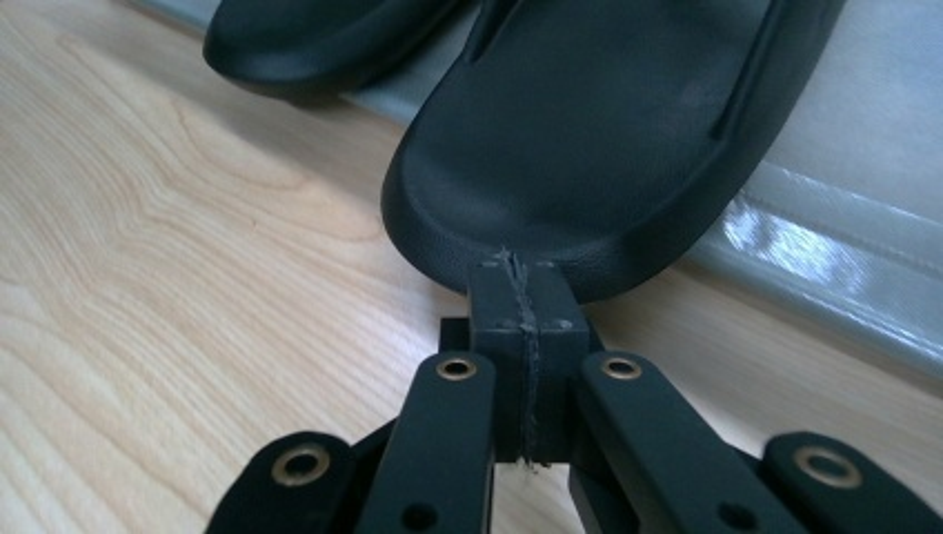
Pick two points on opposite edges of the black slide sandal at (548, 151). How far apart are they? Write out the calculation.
Physical span ≈ 8.8 cm
Endpoints: (399, 151), (763, 151)
Apparent span = 763 − 399 = 364 px
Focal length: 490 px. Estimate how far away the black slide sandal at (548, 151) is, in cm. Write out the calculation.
Distance from the camera = focal length × physical span / apparent span = 490 × 8.8 / 364 = 11.8 cm
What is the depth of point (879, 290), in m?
0.129
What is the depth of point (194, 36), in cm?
25.4
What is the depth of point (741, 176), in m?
0.099
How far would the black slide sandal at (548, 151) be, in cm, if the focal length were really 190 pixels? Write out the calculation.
Distance from the camera = focal length × physical span / apparent span = 190 × 8.8 / 364 = 4.6 cm
